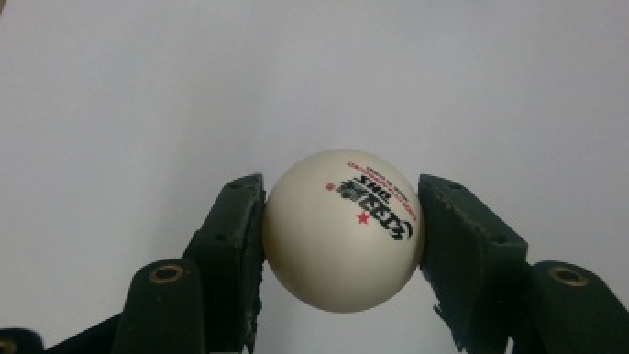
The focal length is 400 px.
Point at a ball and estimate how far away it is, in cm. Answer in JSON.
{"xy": [343, 230], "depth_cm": 7.2}
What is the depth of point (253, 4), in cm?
31.3
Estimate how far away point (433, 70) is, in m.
0.278
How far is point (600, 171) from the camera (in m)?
0.246
